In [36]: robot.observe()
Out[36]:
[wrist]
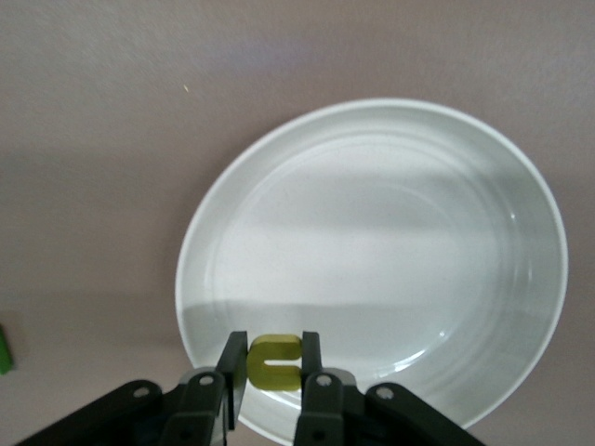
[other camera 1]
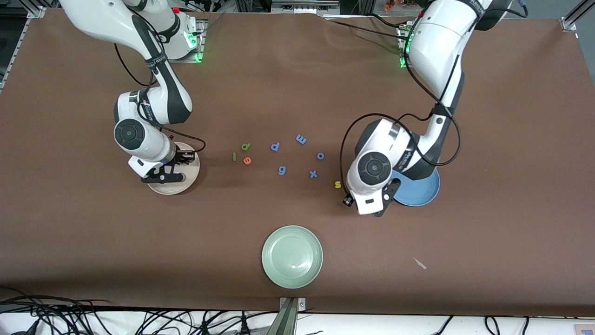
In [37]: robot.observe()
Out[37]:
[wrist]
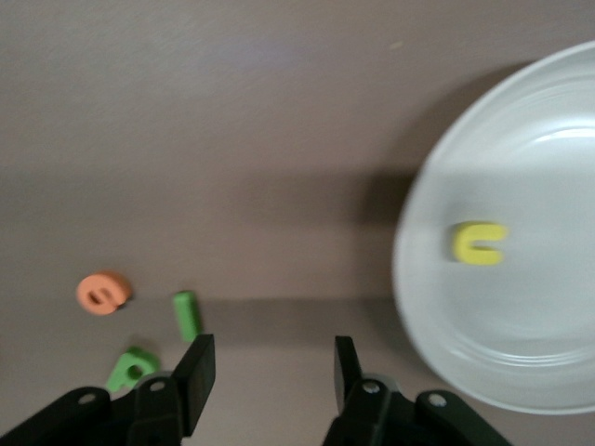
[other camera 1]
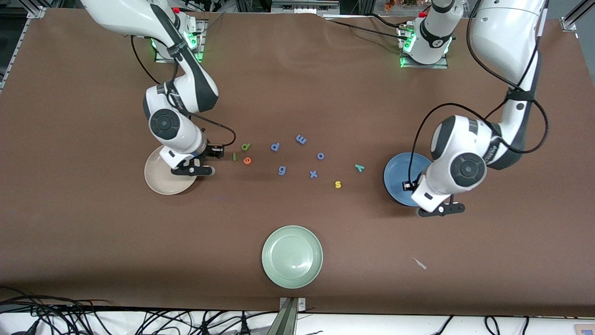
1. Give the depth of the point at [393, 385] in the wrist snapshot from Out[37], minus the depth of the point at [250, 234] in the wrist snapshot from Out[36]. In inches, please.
-3 inches.
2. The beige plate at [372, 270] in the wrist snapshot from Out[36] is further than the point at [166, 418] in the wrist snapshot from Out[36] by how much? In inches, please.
About 4 inches.
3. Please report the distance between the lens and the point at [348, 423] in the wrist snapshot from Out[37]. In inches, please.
About 4 inches.
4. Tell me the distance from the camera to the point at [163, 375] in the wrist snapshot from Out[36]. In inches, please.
About 9 inches.
